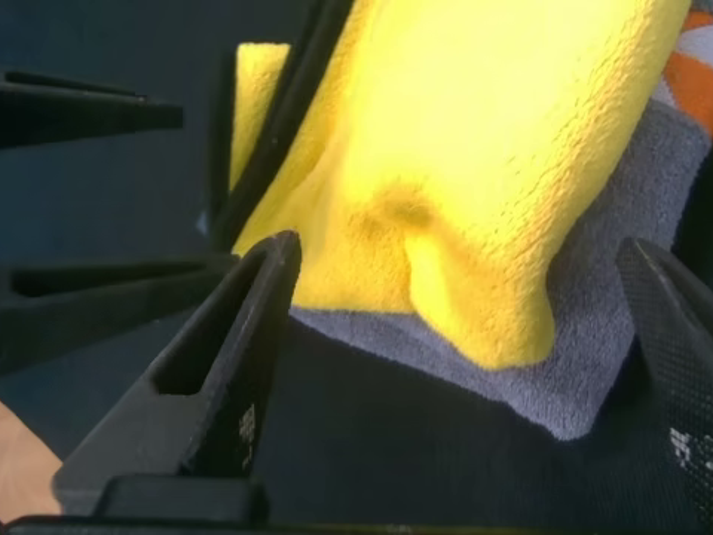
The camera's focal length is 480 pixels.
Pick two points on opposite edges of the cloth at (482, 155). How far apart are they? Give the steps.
Physical span ~ 13.1 cm
Edges: (322, 84), (671, 240)
Span in pixels = sqrt((671 - 322)**2 + (240 - 84)**2) = 382 px
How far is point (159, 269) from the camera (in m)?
0.132
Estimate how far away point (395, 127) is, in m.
0.152
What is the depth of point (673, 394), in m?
0.102
